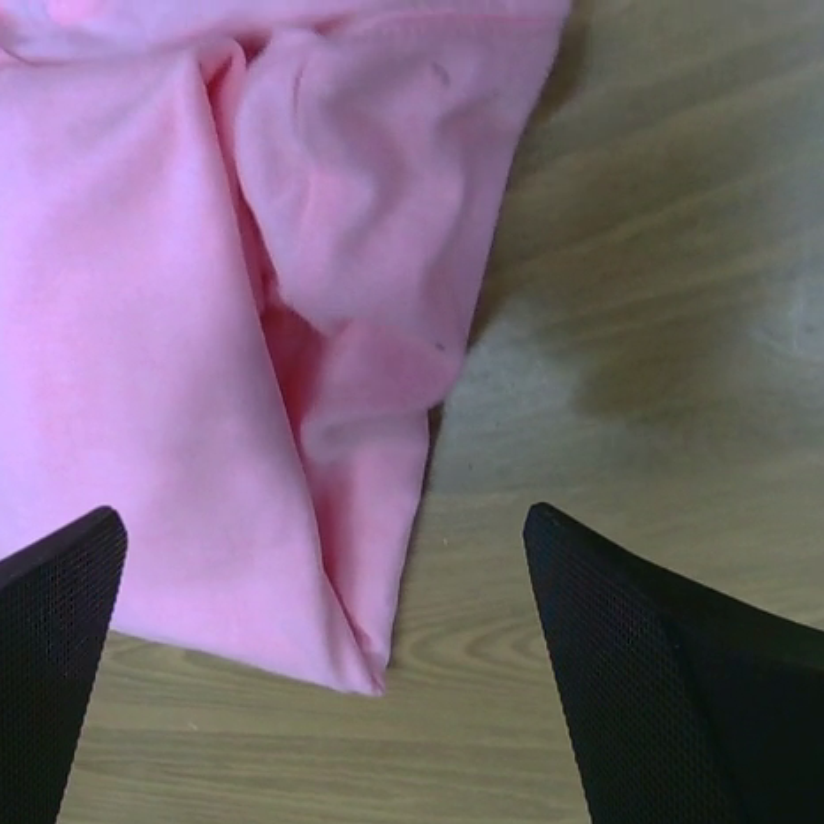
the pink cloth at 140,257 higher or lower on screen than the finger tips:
higher
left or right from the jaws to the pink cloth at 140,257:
left
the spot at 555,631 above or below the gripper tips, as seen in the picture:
below
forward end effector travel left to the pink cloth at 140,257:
0.046 m
